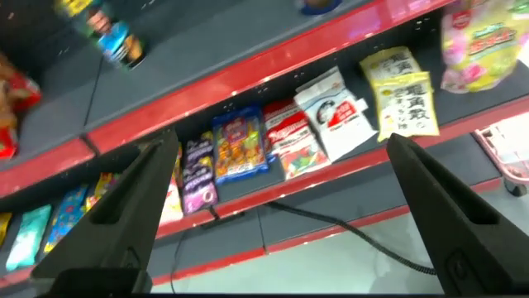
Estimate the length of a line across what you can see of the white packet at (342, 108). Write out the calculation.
Actual span ~ 14.8 cm
Edges: (313, 126), (359, 99)
Apparent span = sqrt((359 - 313)**2 + (126 - 99)**2) = 53 px
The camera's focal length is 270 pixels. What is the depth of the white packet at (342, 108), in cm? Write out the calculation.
Distance = focal length * actual span / apparent span = 270 * 14.8 / 53 = 75.4 cm
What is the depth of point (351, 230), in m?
1.02
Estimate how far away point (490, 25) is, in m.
0.55
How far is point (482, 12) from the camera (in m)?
0.55
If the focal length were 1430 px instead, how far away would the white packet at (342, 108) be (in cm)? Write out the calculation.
Distance = focal length * actual span / apparent span = 1430 * 14.8 / 53 = 399.3 cm
